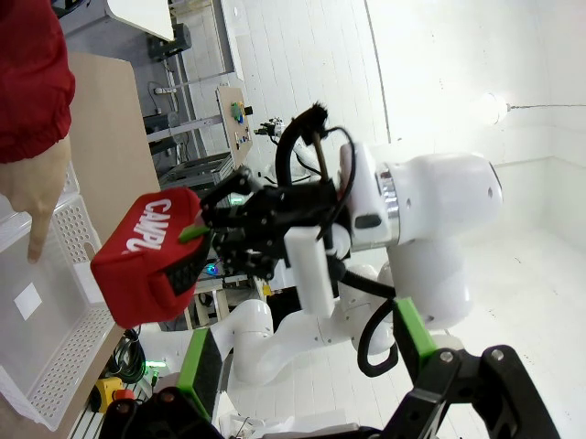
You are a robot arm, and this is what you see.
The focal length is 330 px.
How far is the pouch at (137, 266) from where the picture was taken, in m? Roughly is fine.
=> It's roughly 0.26 m from the lens.
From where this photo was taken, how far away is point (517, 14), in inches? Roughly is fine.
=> Roughly 125 in.
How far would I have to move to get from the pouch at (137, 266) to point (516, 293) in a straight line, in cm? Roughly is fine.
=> Roughly 415 cm in a straight line.
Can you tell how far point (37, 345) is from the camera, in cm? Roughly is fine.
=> The depth is 35 cm.
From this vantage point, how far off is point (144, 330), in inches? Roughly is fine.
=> Somewhere near 34 in.
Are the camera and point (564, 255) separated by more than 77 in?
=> yes
